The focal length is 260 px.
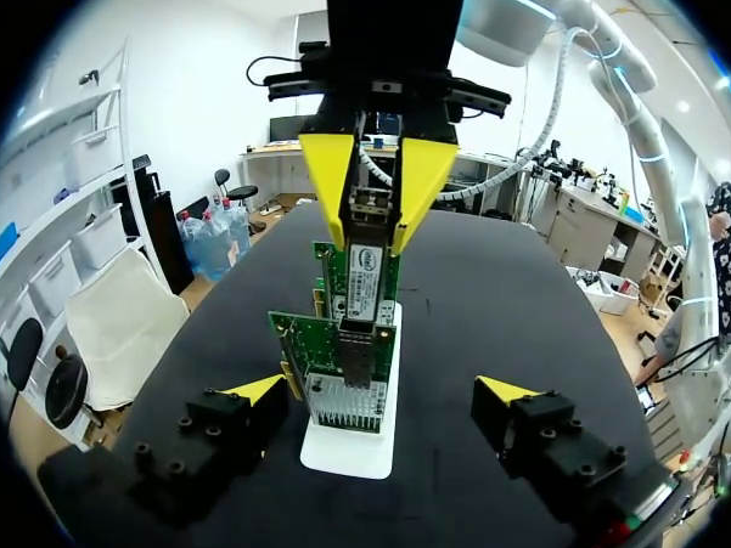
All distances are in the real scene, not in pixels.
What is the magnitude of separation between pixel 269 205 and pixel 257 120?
3.594ft

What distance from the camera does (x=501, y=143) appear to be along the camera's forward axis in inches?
91.20

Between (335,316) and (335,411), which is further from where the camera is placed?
(335,316)

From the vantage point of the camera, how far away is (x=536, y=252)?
51.2 cm

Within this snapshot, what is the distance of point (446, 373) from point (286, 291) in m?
0.26

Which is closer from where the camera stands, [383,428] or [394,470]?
[394,470]

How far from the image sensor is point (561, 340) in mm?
288

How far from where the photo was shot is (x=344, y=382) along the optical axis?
135 millimetres

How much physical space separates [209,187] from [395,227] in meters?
2.61

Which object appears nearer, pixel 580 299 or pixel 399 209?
pixel 399 209

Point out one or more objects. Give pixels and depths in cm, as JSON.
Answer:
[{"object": "silver optical module", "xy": [370, 258], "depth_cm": 10.8}]

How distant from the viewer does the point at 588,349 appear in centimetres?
26.7

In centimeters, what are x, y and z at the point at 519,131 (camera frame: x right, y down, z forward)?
(171.3, -164.9, 218.5)

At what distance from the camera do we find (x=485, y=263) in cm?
45.8

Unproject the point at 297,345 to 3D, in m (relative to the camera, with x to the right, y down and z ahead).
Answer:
(-0.037, 0.038, 0.129)

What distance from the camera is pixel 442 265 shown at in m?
0.45

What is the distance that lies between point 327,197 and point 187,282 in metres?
2.00

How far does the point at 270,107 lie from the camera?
8.547 feet
